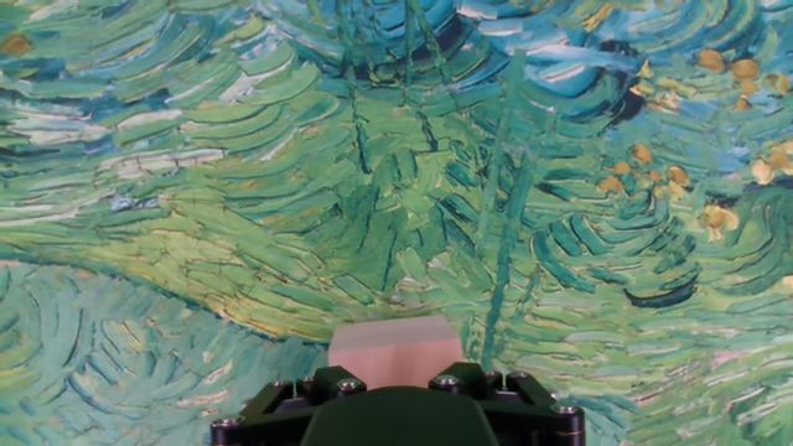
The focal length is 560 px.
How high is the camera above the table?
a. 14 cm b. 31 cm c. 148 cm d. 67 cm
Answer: b
